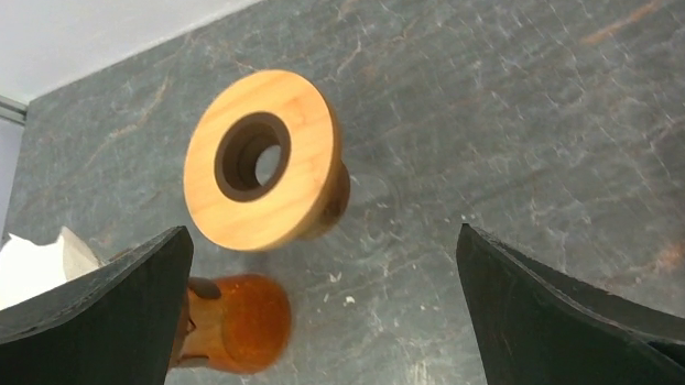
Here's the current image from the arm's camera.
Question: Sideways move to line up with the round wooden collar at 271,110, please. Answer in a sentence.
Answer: I need to move sideways to line up with the round wooden collar at 271,110, and the move is 3.4 centimeters left.

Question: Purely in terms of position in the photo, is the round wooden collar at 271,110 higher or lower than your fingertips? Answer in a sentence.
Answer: The round wooden collar at 271,110 is higher in the photo.

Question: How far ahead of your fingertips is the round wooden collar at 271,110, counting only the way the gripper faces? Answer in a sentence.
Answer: The fingertips would draw level with the round wooden collar at 271,110 after a forward move of 15.0 centimeters.

